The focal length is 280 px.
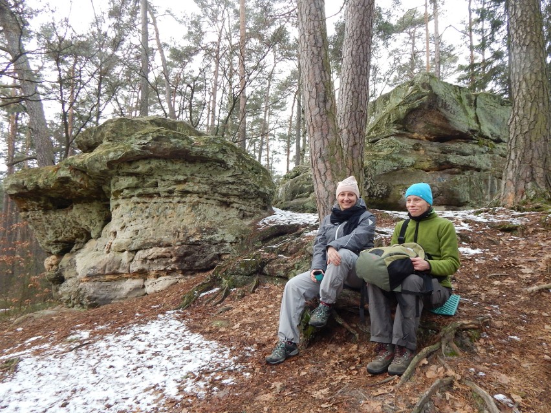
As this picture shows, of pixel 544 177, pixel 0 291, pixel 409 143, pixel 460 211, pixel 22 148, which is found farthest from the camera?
pixel 22 148

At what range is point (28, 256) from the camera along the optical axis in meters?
13.0

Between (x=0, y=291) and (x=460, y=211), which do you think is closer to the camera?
(x=460, y=211)

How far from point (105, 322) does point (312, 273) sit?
3.75m

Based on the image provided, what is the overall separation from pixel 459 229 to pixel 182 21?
1529 centimetres

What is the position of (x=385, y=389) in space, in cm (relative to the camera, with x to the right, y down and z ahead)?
(81, 136, 211)

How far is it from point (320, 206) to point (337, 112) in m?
1.78

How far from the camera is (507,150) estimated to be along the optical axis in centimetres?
614

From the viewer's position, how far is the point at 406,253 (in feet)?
7.90

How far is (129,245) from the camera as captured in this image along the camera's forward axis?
6.47 metres

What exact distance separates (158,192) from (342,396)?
19.3ft

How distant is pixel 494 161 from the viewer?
8.65 m

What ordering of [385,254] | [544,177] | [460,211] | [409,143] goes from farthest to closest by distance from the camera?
1. [409,143]
2. [460,211]
3. [544,177]
4. [385,254]

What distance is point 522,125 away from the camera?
5.91 m

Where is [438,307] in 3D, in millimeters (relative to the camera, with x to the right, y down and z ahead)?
(1563, 976, 2734)

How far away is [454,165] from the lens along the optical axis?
8281 mm

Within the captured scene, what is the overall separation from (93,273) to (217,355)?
15.9 feet

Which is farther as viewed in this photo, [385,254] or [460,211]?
[460,211]

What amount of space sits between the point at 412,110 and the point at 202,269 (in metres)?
7.66

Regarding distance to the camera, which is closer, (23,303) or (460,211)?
(460,211)

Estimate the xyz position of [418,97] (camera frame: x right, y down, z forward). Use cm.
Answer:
(435, -332, 865)

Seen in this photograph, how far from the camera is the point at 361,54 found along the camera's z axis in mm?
5117

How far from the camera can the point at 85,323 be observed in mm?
4699
